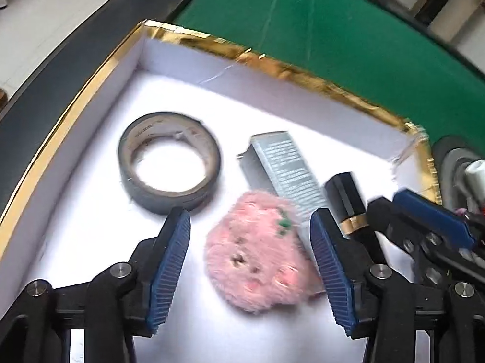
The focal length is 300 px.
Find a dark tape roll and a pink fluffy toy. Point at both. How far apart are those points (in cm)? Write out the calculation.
Dark tape roll: pixel (169, 163), depth ≈ 16.6 cm
Pink fluffy toy: pixel (257, 259), depth ≈ 12.2 cm
Gap in the image plane ≈ 6.3 cm
Depth gap = 16.6 - 12.2 = 4.4 cm
Straight-line distance = sqrt(gap in the image plane^2 + depth gap^2) = sqrt(6.3^2 + 4.4^2) = 7.7 cm
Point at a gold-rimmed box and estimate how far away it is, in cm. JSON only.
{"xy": [205, 41], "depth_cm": 18.7}
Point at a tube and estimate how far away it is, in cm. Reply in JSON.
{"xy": [341, 197], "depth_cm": 17.4}
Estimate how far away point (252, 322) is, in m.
0.133
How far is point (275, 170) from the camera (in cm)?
15.5
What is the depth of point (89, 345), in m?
0.048
